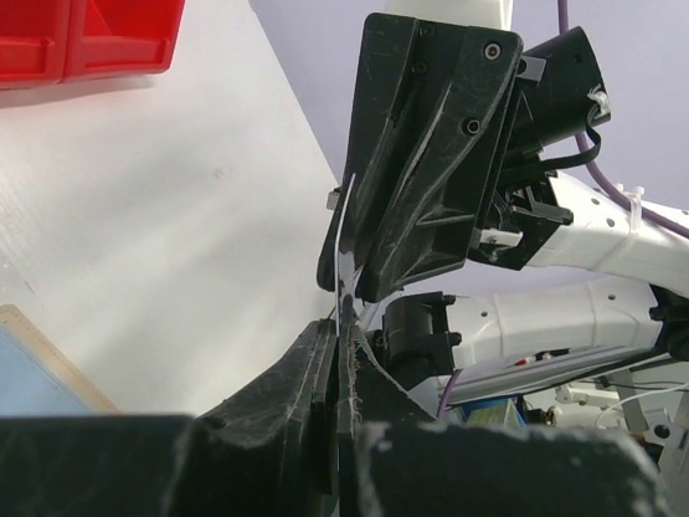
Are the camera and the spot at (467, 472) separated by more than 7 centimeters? No.
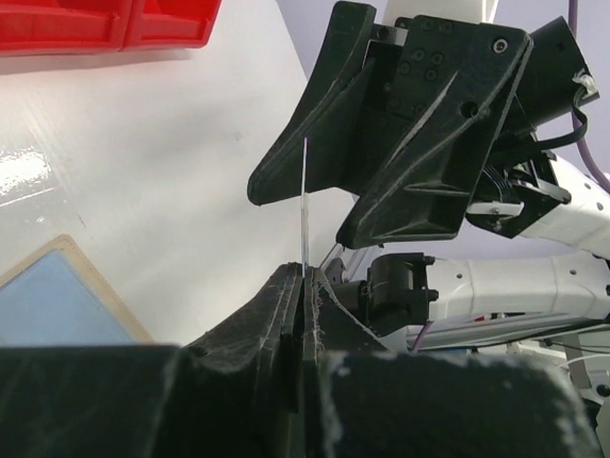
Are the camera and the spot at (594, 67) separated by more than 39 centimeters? Yes.
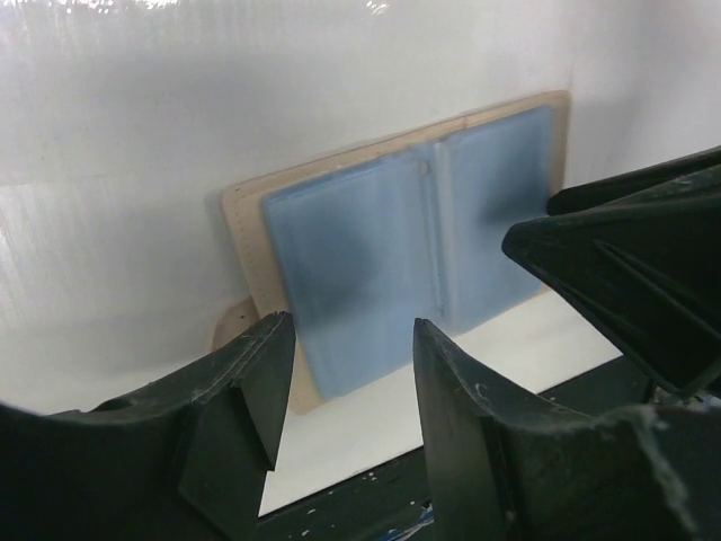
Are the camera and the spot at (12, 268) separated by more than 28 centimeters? No.
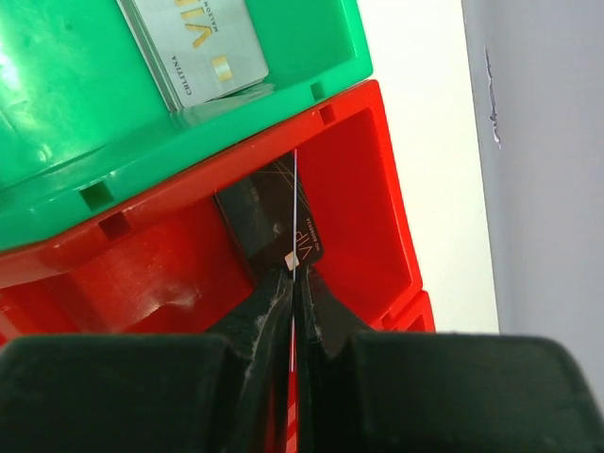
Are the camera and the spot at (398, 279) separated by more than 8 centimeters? Yes.
